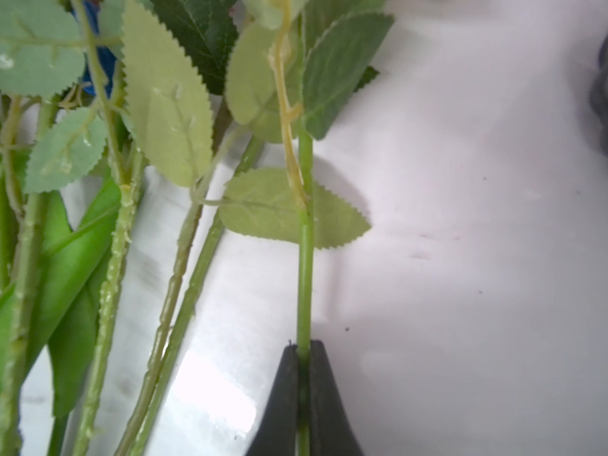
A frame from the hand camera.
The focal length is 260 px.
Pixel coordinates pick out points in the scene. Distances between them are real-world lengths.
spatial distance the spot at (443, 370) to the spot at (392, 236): 4.7 centimeters
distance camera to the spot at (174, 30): 8.3 centimeters
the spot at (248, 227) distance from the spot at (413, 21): 10.6 centimeters
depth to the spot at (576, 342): 8.9 centimeters
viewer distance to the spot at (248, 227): 9.7 centimeters
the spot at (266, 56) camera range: 8.1 centimeters
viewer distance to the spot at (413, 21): 10.5 centimeters
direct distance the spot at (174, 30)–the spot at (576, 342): 16.7 centimeters
